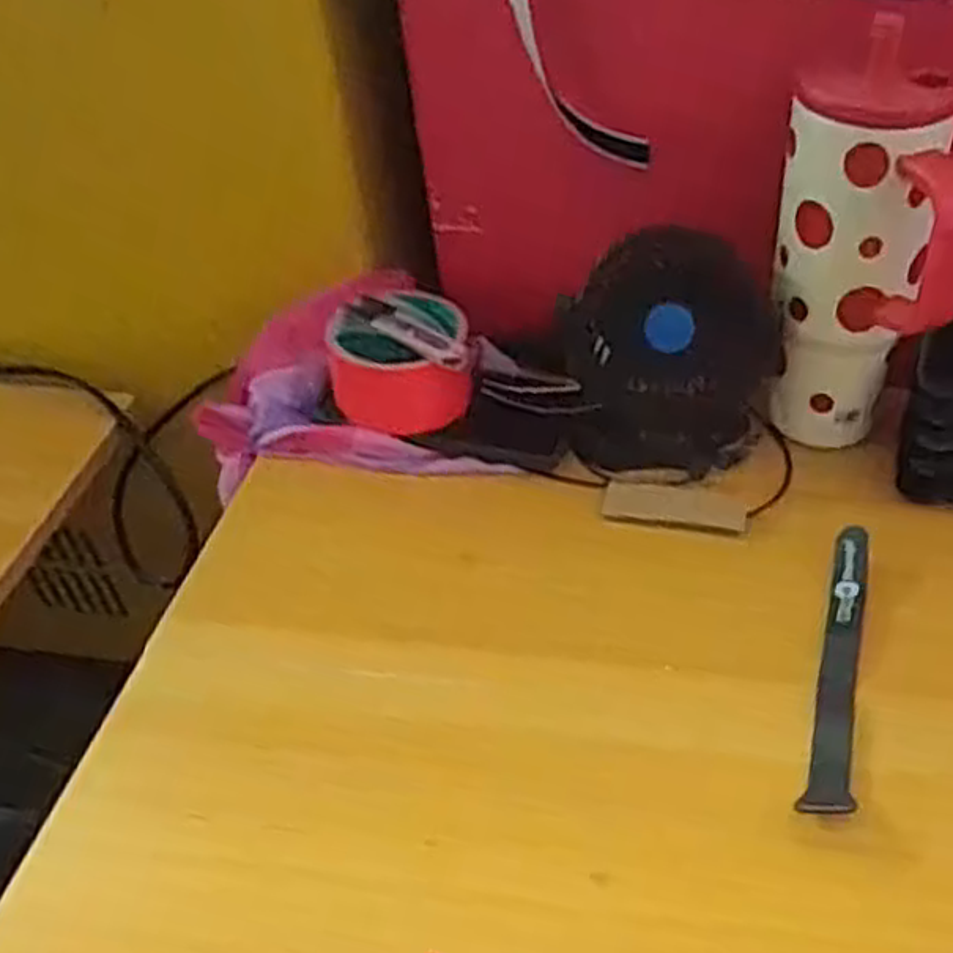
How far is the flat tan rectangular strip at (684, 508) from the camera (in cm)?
62.8
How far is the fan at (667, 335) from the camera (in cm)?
62.6
